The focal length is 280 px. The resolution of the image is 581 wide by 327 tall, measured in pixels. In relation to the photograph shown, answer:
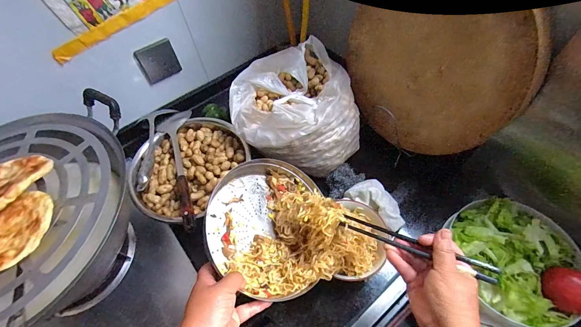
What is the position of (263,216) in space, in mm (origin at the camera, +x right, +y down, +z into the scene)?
(-45, 91, 479)

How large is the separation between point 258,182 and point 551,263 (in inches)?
20.16

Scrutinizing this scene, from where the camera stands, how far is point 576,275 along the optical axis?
444 mm

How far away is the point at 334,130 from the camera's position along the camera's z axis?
0.55 m

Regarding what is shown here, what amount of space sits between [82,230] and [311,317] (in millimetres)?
390

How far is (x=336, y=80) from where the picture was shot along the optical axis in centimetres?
56.2

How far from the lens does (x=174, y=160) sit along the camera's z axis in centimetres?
58.2

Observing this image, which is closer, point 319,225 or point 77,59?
point 319,225

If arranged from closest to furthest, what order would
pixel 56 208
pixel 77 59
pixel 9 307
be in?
pixel 9 307 < pixel 56 208 < pixel 77 59

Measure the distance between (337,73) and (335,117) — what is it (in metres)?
0.12

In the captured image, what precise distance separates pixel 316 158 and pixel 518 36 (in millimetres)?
362

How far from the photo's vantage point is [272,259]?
450mm

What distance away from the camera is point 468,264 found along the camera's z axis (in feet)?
1.14

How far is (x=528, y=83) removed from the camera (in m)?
0.40

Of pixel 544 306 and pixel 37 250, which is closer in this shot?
pixel 37 250

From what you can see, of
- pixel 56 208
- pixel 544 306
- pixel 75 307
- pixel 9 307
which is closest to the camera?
pixel 9 307

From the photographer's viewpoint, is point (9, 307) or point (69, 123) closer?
point (9, 307)

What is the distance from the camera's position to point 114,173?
0.42 m

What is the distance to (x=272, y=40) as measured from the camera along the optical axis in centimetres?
79.8

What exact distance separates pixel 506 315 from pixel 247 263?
42.2 centimetres

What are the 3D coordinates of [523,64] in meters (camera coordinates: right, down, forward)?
(0.326, -0.138, 0.393)

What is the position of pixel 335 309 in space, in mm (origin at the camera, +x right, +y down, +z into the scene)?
(82, 263, 509)

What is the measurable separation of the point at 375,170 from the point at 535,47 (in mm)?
346
